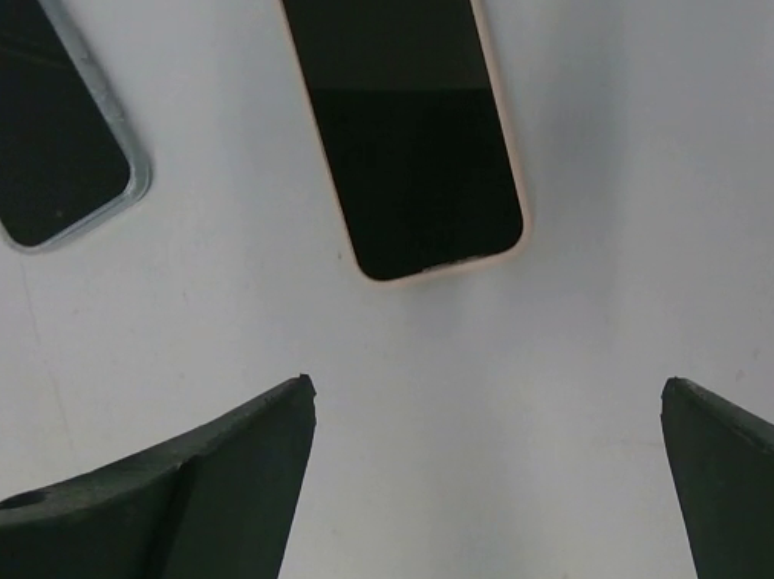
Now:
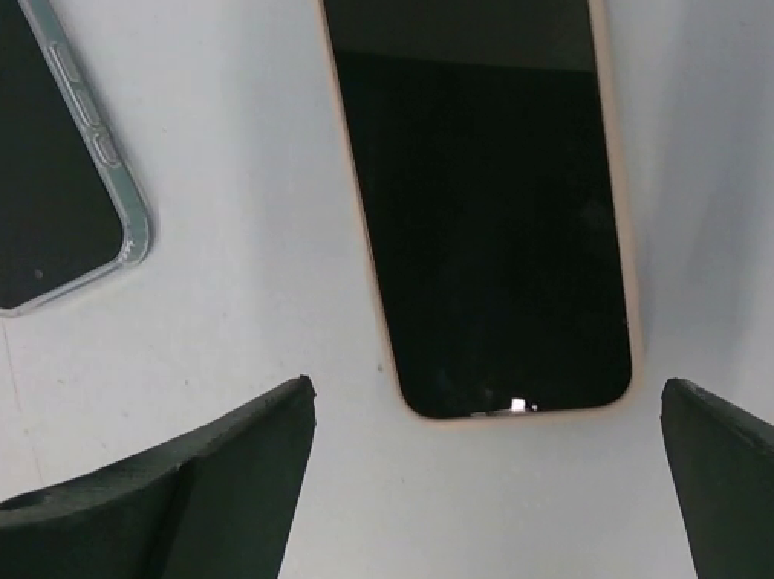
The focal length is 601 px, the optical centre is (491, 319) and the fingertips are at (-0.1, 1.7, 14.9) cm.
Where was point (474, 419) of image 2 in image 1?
[414, 276]
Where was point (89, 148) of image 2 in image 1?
[98, 107]
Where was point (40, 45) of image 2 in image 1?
[55, 28]
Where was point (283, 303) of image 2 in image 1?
[260, 217]
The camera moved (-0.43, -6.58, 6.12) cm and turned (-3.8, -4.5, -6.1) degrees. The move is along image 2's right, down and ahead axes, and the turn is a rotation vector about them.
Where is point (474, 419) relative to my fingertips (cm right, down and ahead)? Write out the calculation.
In image 1: (414, 276)
Lens distortion: small
With the camera's turn undone = (414, 276) rotated by (3.8, 4.5, 6.1) degrees = (468, 231)
Disparity in y = 231 − 419 = -188 px
Pixels from centre = 231 − 319 = -88 px
Depth = (focal length × move down − pixels from centre × move ahead) / disparity = (601 × (-6.58) − (-88) × 6.12) / (-188) = (-3954.58 − (-538.56)) / (-188) = -3416.02 / (-188) = 18.2 cm
Right of the camera = (x − centre x) × depth / focal length = (474 − 491) × 18.2 / 601 = -0.5 cm
Down from the camera = (y − centre y) × depth / focal length = (419 − 319) × 18.2 / 601 = 3.0 cm
From the fingertips = (right, down, depth) − fingertips = (-0.5, 3.0, 18.2) − (-0.1, 1.7, 14.9) = (-0.4, 1.3, 3.3) cm
Between the fingers? no
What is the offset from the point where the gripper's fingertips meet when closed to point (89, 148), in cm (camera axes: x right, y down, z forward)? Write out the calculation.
In image 1: (98, 107)
Lens distortion: small
With the camera's turn undone = (98, 107) rotated by (3.8, 4.5, 6.1) degrees = (178, 34)
Disparity in y = 34 − 148 = -114 px
Pixels from centre = 34 − 319 = -285 px
Depth = (focal length × move down − pixels from centre × move ahead) / disparity = (601 × (-6.58) − (-285) × 6.12) / (-114) = (-3954.58 − (-1744.2)) / (-114) = -2210.38 / (-114) = 19.4 cm
Right of the camera ≈ -13.2 cm
Down from the camera ≈ -5.6 cm
From the fingertips = (right, down, depth) − fingertips = (-13.2, -5.6, 19.4) − (-0.1, 1.7, 14.9) = (-13.1, -7.3, 4.5) cm
Between the fingers? no
